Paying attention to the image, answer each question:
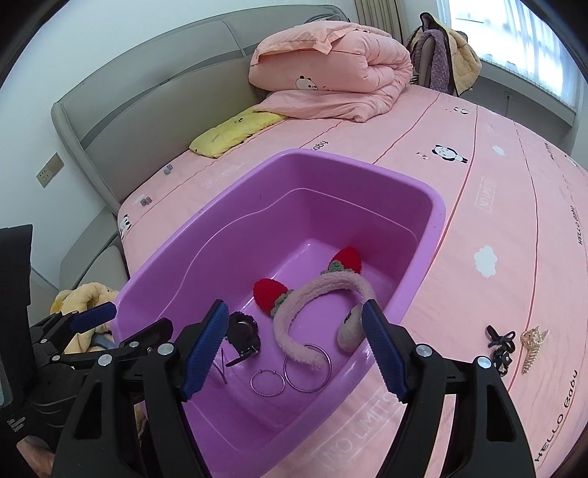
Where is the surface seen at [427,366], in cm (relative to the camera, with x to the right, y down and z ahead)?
(4.7, 4.2, 6.4)

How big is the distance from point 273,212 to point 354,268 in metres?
0.158

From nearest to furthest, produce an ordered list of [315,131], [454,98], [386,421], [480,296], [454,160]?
[386,421] → [480,296] → [454,160] → [315,131] → [454,98]

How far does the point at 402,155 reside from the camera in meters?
0.571

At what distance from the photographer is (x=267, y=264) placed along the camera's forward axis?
1.293 feet

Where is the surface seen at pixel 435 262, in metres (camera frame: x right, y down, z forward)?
(0.256, 0.022, 0.357)

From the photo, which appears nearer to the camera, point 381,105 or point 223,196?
point 223,196

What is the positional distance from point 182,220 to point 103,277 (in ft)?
1.288

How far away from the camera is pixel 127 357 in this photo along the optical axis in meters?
0.092

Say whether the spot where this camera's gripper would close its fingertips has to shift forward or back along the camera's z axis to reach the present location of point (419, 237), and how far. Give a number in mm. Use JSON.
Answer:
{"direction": "forward", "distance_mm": 114}

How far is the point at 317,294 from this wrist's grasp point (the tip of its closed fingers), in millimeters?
236

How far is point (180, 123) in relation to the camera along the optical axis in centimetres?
80.1

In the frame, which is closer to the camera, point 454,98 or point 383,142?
point 383,142

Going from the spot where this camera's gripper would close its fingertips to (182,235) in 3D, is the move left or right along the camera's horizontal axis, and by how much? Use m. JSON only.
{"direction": "left", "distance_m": 0.144}

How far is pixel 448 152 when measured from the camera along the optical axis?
1.804 ft

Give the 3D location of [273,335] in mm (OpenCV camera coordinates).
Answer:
(-36, 136, 342)

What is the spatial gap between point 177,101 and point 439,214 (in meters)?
1.053

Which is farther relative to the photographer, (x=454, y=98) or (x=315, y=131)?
(x=454, y=98)

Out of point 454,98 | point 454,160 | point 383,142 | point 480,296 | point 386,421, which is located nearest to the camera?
point 386,421

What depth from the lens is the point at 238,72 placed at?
82.5 centimetres

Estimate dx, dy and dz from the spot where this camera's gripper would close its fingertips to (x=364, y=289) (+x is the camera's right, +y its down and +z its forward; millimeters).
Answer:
(88, 14, 151)

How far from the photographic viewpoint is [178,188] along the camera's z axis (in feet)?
2.299

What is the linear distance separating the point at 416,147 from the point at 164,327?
0.755m

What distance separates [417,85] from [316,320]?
5.394 feet

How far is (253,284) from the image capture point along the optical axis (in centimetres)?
38.6

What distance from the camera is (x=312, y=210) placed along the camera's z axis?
1.261 feet

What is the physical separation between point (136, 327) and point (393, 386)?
0.286 meters
